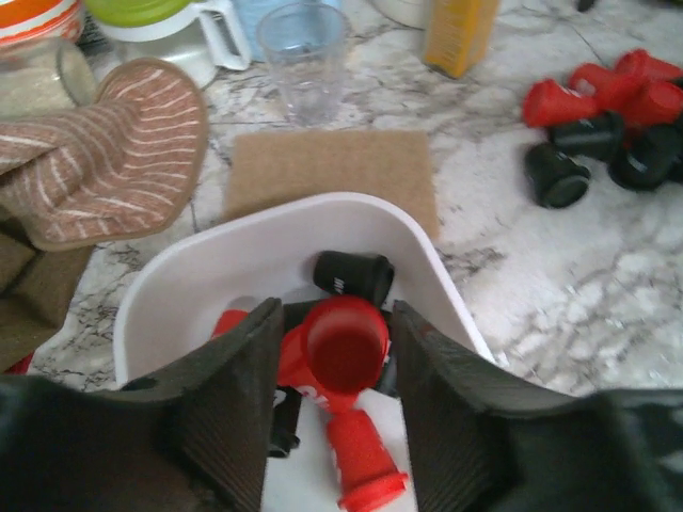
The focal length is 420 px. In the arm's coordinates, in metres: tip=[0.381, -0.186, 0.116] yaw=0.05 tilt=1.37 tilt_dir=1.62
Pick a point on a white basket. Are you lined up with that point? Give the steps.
White basket: at (254, 258)
Spot straight below the gripper: (337, 377)
Gap right in the image: about -0.048 m
Gap up in the image: about 0.062 m
Image right, in the arm's axes = (cos(yaw), sin(yaw)) = (cos(0.05), sin(0.05)) = (0.999, 0.050)
Image up, in the arm's axes = (-sin(yaw), cos(yaw)) = (-0.050, 0.999)
Move = gap right * image right + gap up * image up = -0.048 * (0.999, 0.050) + 0.062 * (-0.050, 0.999) = (-0.051, 0.060) m
New position = tip + move = (0.381, -0.186) + (-0.051, 0.060) = (0.330, -0.126) m
Distance to move = sqrt((-0.051)^2 + 0.060^2) = 0.079 m
Lined up (within 0.02 m)? 0.079 >= 0.02, so no
